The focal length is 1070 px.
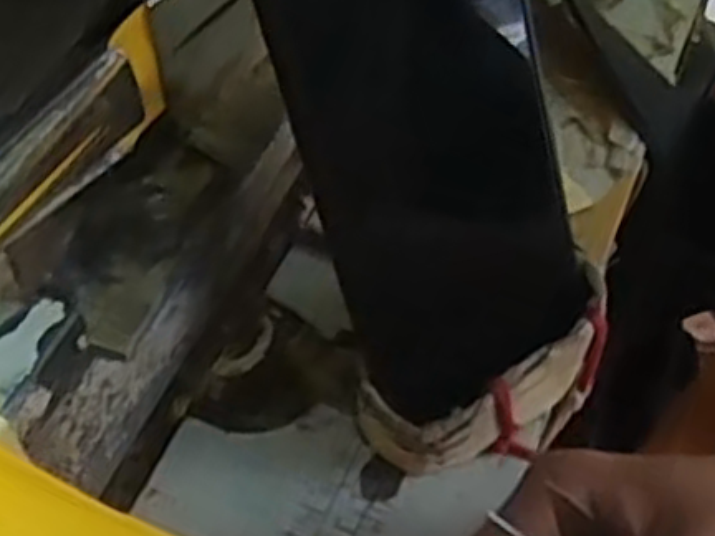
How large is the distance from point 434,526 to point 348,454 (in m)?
0.04

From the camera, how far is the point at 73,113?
26.2 cm

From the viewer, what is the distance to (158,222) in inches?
12.47

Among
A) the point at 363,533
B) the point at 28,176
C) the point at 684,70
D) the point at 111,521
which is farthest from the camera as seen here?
the point at 684,70

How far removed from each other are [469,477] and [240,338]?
0.283ft

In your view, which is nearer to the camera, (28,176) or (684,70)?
(28,176)

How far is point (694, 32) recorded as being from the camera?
0.47 m

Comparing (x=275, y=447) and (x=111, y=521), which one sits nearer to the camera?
(x=111, y=521)

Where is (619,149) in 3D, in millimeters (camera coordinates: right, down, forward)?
(107, -49, 425)

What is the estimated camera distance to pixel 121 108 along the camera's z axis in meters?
0.28

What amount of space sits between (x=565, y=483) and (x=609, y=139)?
19.4 cm

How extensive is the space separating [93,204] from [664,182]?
26.0 cm

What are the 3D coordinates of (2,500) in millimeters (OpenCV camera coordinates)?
(-71, 46, 229)

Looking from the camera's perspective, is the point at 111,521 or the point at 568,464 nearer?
the point at 111,521

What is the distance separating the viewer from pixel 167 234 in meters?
0.32

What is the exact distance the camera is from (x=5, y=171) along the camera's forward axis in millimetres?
256

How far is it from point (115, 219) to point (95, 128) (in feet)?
0.16

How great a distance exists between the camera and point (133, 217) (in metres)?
0.32

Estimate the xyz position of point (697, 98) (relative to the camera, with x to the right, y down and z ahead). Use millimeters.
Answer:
(147, -73, 447)

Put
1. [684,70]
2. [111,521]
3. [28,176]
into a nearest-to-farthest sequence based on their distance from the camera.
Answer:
[111,521] < [28,176] < [684,70]

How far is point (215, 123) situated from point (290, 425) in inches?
4.00

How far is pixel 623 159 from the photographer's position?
0.42 metres

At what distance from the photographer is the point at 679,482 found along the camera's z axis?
0.879 ft
